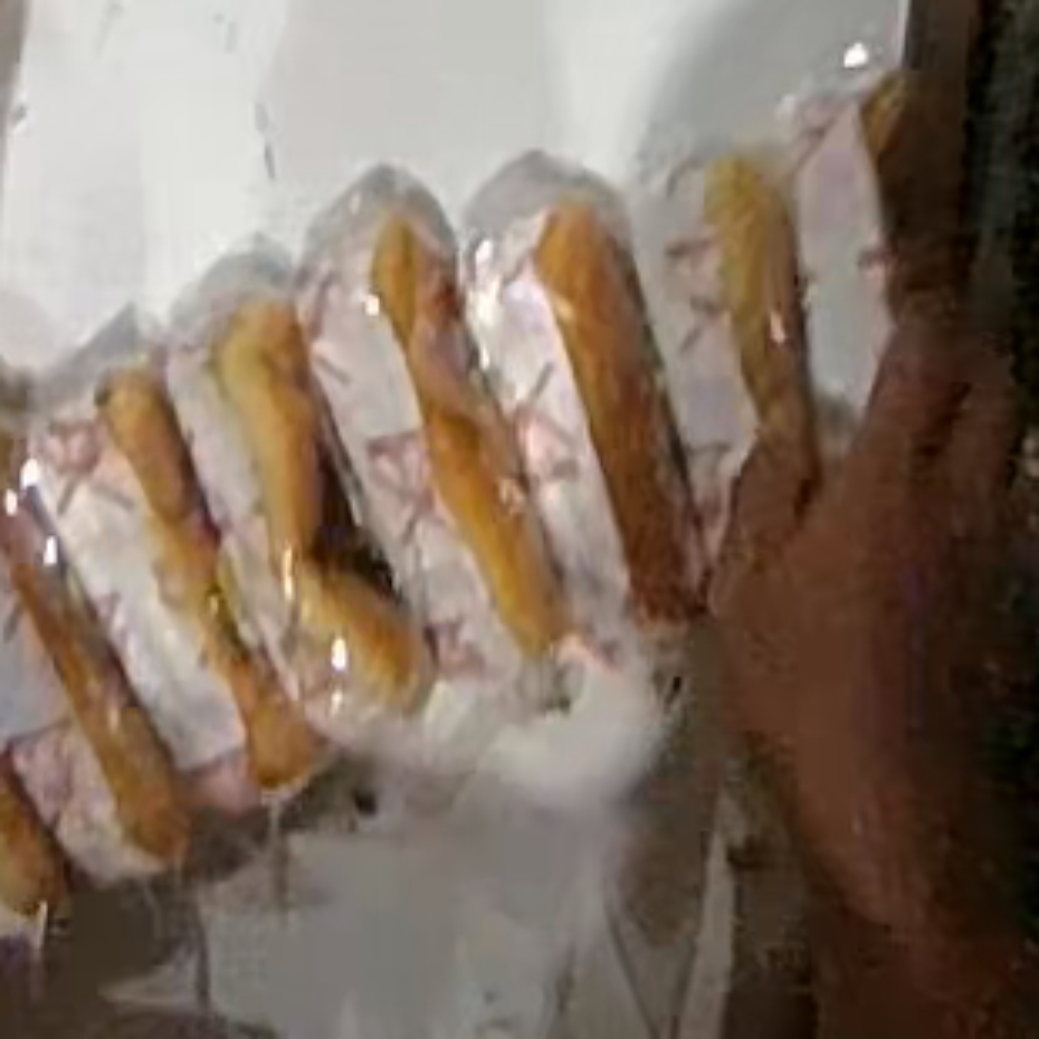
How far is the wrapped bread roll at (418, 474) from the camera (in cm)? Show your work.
Opposite edges: (357, 185), (521, 709)
True span ≈ 16.9 cm
Apparent span = √((521 - 357)² + (709 - 185)²) = 549 px
Focal length ≈ 1890 px
Depth = focal length × true span / apparent span = 1890 × 16.9 / 549 = 58.2 cm
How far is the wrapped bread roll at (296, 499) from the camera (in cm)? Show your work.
Opposite edges: (207, 276), (376, 728)
True span ≈ 14.8 cm
Apparent span = √((376 - 207)² + (728 - 276)²) = 483 px
Depth = focal length × true span / apparent span = 1890 × 14.8 / 483 = 57.9 cm
